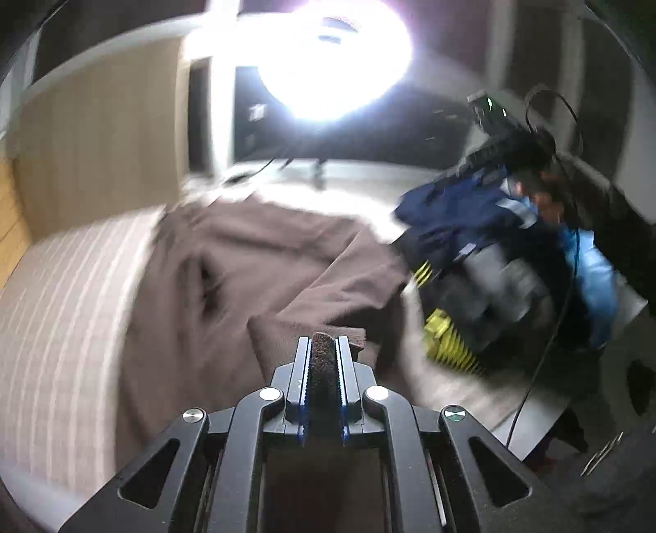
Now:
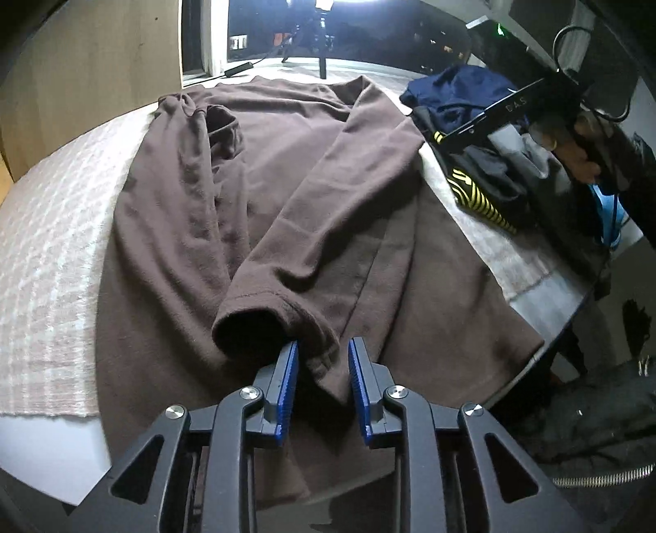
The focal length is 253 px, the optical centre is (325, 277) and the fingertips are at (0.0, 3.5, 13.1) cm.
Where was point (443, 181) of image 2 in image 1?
[418, 331]
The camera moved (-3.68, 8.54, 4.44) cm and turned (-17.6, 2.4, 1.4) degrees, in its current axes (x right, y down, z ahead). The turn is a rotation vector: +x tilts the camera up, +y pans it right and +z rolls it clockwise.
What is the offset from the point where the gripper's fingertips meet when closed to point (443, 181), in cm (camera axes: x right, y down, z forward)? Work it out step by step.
In image 1: (418, 331)
Lens distortion: too large to triangulate
Depth by eye ≈ 26.4 cm
Right of the camera ≈ 14.1 cm
Down from the camera ≈ -11.5 cm
Offset = (right, down, depth) - fingertips = (14.1, -11.5, 26.4) - (0.0, 3.5, 13.1) = (14.1, -15.0, 13.3) cm
Between the fingers? no
